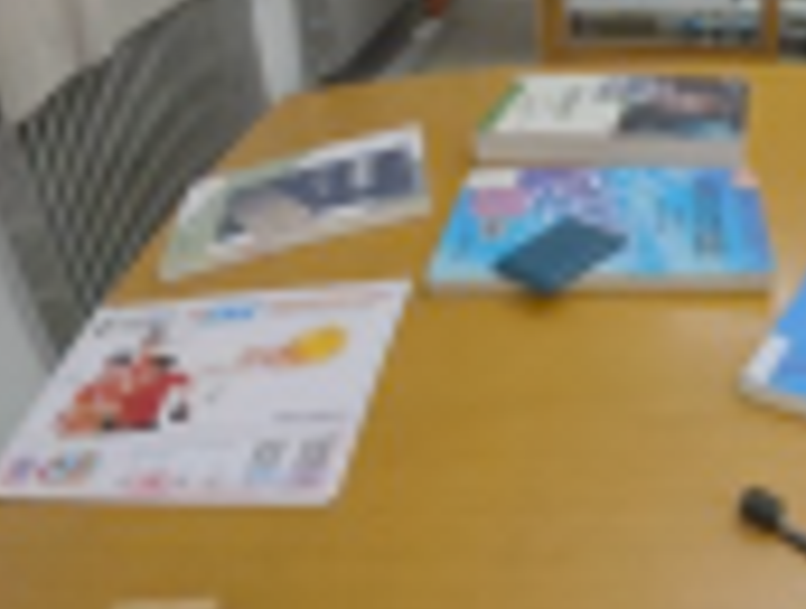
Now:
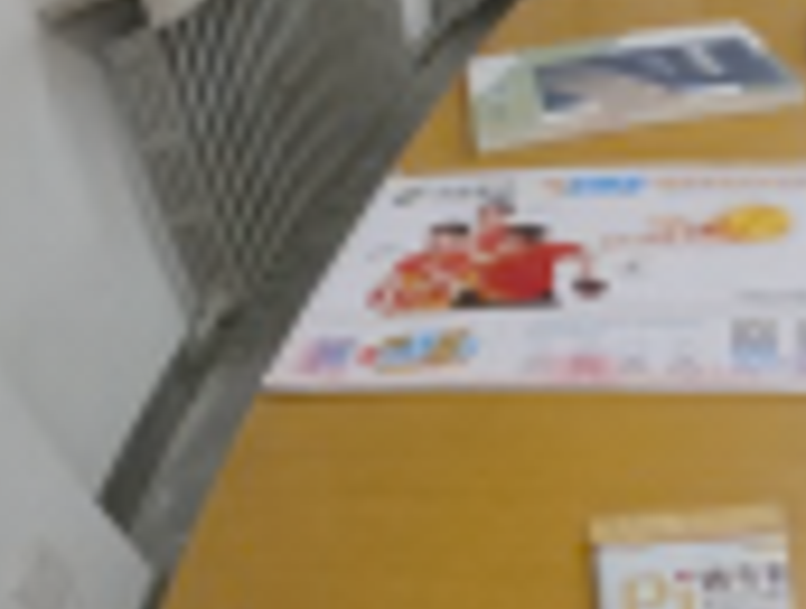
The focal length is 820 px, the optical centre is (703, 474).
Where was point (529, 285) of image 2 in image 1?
[146, 411]
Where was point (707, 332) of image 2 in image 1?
[237, 453]
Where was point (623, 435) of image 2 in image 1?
[156, 540]
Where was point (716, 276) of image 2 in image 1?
[266, 399]
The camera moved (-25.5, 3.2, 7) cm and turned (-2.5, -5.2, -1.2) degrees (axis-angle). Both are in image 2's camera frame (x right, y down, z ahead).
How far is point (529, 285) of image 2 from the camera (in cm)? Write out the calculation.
Same point in image 1: (146, 411)
Lens distortion: too large to triangulate
Estimated depth ~ 44.9 cm
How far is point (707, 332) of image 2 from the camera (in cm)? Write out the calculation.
Same point in image 1: (237, 453)
Lens distortion: too large to triangulate
Estimated depth ~ 41.8 cm
